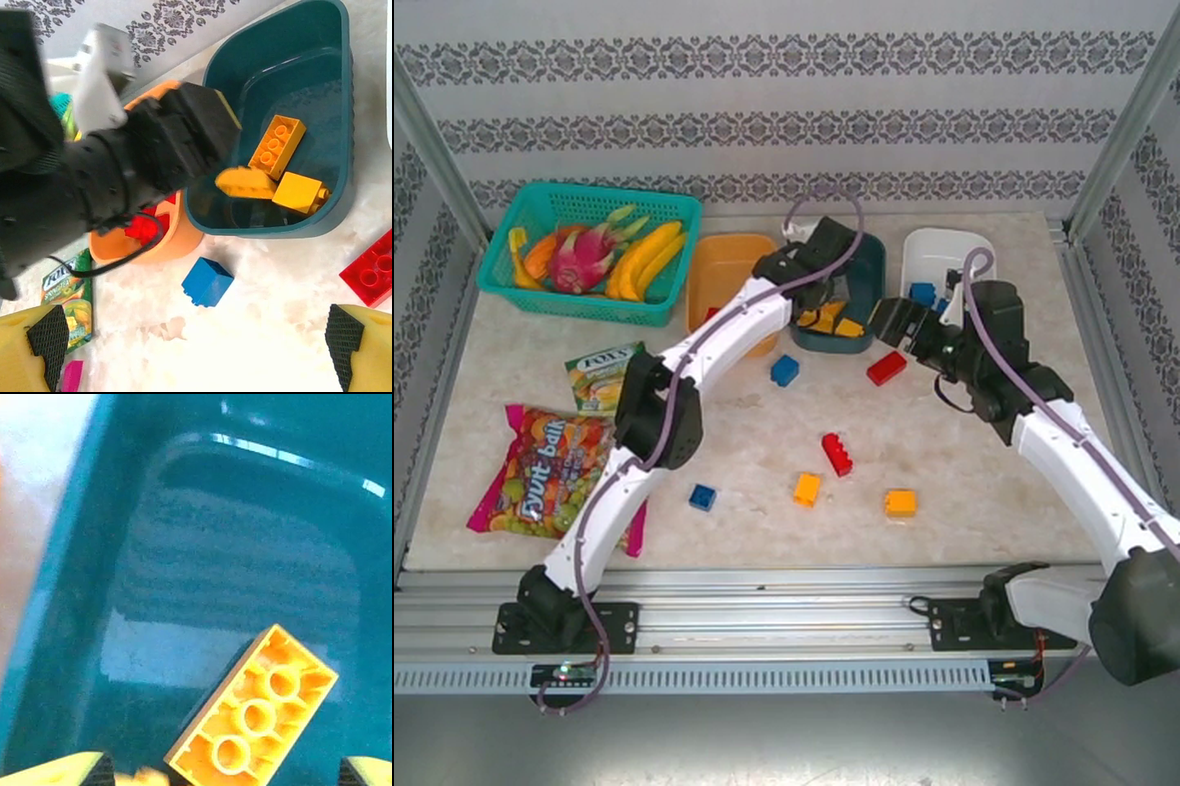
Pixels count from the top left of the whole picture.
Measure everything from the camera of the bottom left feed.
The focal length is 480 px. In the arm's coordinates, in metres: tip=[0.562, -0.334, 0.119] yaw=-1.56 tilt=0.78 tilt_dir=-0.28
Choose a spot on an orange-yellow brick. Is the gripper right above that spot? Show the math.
Orange-yellow brick: at (254, 734)
Where the gripper would land: (164, 763)
Error right in the image ≈ 0.031 m
Error up in the image ≈ 0.011 m
Image right, in the arm's axes = (cos(yaw), sin(yaw)) = (cos(-1.56), sin(-1.56)) = (0.011, -1.000)
Image up, in the arm's axes = (-sin(yaw), cos(yaw)) = (1.000, 0.011)
Move = error right × image right + error up × image up = 0.031 × (0.011, -1.000) + 0.011 × (1.000, 0.011) = (0.011, -0.031) m
New position = tip + move = (0.562, -0.334) + (0.011, -0.031) = (0.573, -0.365) m
Distance to move = √(0.011² + (-0.031)²) = 0.033 m
Lined up (within 0.02 m)? 0.033 ≥ 0.02, so no
